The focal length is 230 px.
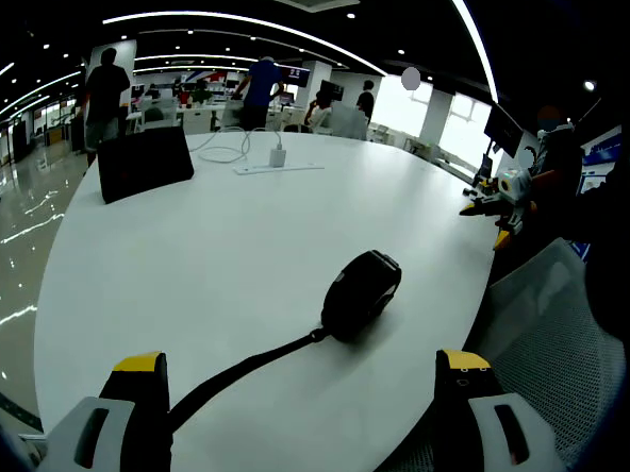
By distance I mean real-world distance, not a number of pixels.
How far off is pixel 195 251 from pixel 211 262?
33 mm

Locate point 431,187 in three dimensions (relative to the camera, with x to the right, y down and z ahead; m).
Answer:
(0.535, -0.226, 0.928)

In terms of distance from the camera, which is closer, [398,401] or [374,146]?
[398,401]

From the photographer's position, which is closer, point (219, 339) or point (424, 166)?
point (219, 339)

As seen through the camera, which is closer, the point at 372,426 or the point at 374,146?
the point at 372,426

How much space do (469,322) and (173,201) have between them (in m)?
0.563

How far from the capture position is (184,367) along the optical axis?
15.5 cm

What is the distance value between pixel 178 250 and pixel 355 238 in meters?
0.290

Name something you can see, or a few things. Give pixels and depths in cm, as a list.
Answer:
- tape measure (362, 291): 19.0 cm

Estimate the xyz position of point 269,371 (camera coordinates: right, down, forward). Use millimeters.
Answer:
(-41, 123, 177)

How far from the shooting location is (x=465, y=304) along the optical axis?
0.309 m

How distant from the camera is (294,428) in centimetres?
13.6

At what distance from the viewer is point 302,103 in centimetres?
567.3

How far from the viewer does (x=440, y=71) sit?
3.560m

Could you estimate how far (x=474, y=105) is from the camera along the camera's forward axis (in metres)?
3.664

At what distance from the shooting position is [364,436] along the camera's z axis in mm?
136

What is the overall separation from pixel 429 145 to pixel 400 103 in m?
1.648

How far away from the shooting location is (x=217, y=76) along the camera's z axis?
5.142m
